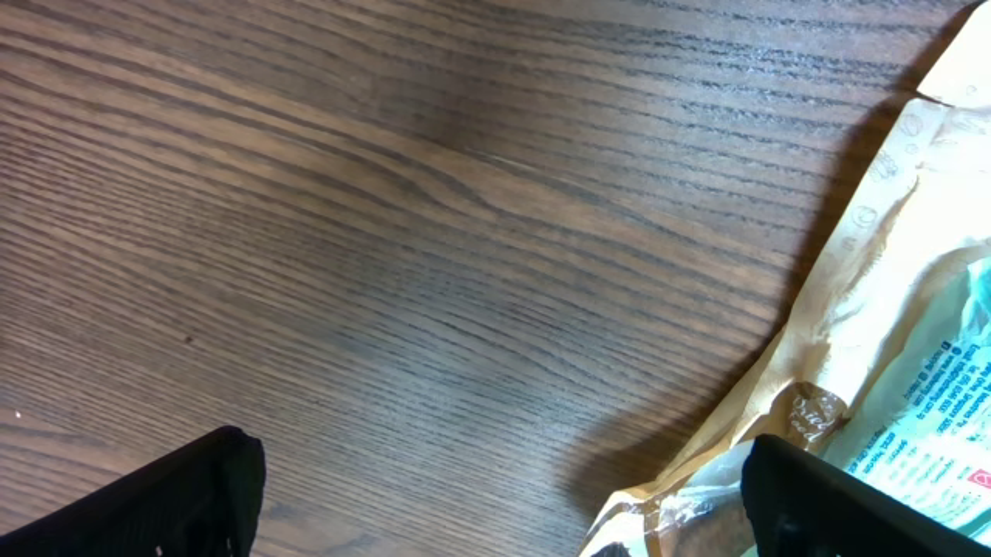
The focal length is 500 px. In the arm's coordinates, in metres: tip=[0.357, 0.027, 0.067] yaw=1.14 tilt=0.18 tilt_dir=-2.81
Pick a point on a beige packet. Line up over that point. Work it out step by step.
Beige packet: at (914, 229)
Going straight down, the gripper lands at: (524, 312)
Offset right in the picture ~ 0.101 m
Offset up in the picture ~ 0.034 m
Picture right, in the arm's axes = (cos(yaw), sin(yaw)) = (cos(1.14), sin(1.14)) = (0.418, 0.909)
Picture up, in the arm's axes = (-sin(yaw), cos(yaw)) = (-0.909, 0.418)
Move = offset right * picture right + offset up * picture up = 0.101 * (0.418, 0.909) + 0.034 * (-0.909, 0.418) = (0.011, 0.106) m
New position = tip + move = (0.357, 0.027) + (0.011, 0.106) = (0.368, 0.133) m
Length of the move = sqrt(0.011**2 + 0.106**2) = 0.107 m
Already lined up (within 0.02 m)? 0.107 >= 0.02, so no
